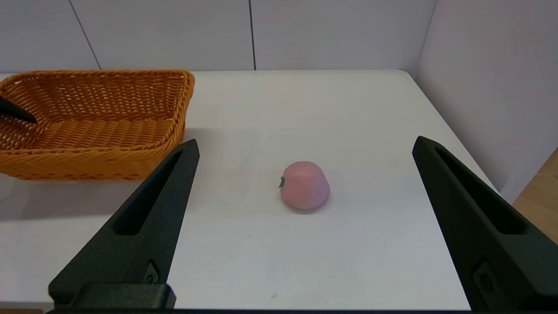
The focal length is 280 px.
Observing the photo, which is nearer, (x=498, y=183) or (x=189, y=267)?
(x=189, y=267)

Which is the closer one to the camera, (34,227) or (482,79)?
(34,227)

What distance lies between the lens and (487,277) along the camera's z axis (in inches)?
2.99

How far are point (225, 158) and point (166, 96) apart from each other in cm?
14.8

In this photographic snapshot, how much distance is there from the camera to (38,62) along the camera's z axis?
688mm

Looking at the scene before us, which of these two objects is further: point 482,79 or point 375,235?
point 482,79

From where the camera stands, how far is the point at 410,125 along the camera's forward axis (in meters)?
0.472

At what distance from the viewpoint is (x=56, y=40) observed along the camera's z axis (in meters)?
0.651

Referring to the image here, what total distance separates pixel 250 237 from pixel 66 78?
39.0 centimetres

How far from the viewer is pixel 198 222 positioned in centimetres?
32.3

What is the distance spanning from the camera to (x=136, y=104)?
0.462 m

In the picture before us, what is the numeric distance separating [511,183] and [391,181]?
0.558 ft

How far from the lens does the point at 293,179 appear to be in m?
0.315

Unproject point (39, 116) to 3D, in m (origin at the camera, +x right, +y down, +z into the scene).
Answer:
(-0.387, -0.067, 0.449)

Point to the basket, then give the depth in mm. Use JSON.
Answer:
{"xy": [96, 165], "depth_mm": 332}

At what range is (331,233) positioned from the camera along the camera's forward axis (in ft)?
1.003

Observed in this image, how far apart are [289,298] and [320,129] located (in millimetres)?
286

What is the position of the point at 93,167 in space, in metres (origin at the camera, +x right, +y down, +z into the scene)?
(-0.224, 0.011, 0.338)
